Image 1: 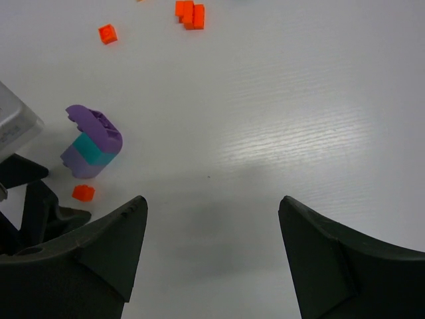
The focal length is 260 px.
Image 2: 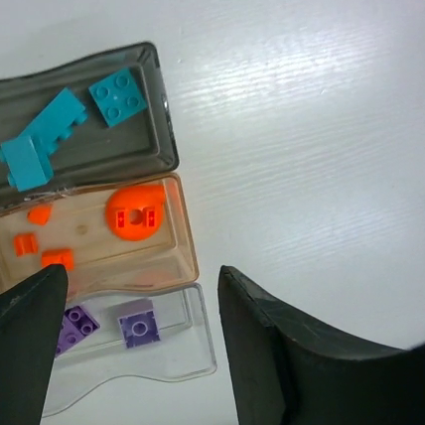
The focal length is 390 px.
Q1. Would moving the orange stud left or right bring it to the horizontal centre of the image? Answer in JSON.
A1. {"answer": "right"}

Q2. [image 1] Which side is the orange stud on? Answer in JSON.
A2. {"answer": "left"}

